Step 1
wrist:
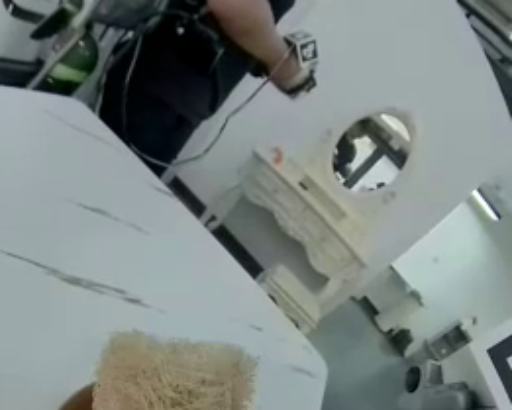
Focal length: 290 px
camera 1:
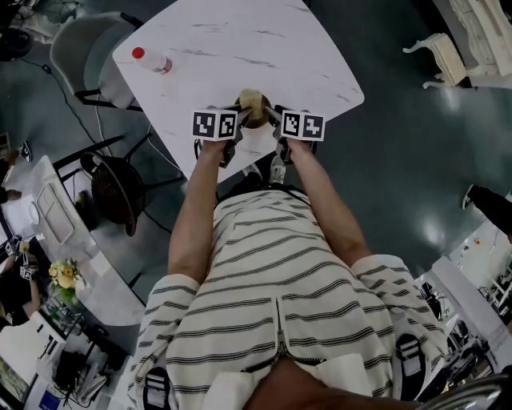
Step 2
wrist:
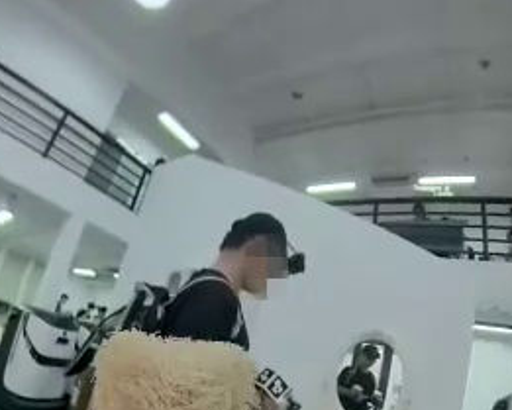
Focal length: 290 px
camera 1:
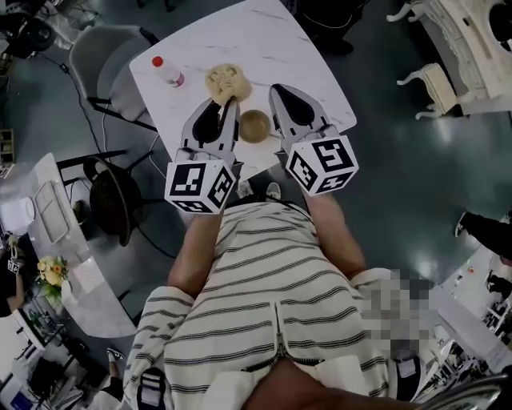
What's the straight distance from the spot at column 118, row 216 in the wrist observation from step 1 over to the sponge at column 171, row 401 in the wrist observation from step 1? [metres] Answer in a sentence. It's about 0.30 metres.
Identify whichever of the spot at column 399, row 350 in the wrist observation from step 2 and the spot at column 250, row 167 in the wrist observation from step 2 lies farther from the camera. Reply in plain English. Farther: the spot at column 250, row 167 in the wrist observation from step 2
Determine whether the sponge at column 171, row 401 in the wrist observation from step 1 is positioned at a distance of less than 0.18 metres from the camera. yes
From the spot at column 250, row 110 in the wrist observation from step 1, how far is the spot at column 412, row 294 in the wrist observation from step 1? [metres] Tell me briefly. Looks like 2.93 metres.
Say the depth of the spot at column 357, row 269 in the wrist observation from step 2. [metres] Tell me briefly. 2.32 metres or so.
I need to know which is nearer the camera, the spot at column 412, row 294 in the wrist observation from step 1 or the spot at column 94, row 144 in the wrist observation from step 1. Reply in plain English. Going with the spot at column 94, row 144 in the wrist observation from step 1.
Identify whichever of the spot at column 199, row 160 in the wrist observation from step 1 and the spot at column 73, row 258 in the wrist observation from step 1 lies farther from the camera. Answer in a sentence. The spot at column 199, row 160 in the wrist observation from step 1, it's more distant.
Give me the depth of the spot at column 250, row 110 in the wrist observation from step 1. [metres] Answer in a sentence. That's 2.33 metres.
